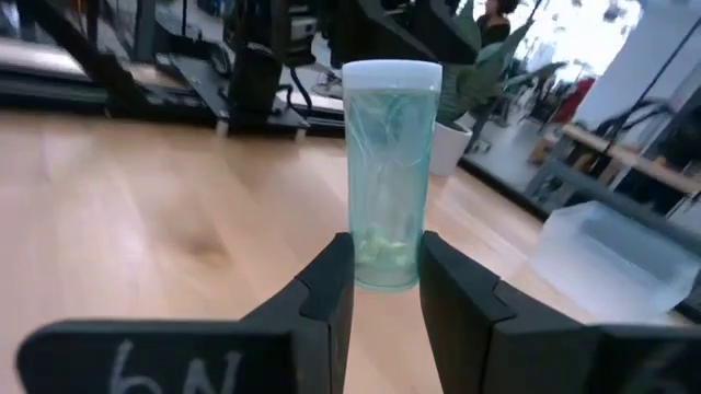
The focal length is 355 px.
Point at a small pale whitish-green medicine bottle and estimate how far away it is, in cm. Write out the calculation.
Location: (389, 176)
Edges: (392, 60), (392, 289)
Span in the image = 289 - 60 = 229 px
Real span ≈ 6.3 cm
Depth = focal length · real span / span in the image = 355 · 6.3 / 229 = 9.8 cm
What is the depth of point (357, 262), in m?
0.104
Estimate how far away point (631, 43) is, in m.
3.055
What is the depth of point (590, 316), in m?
0.352
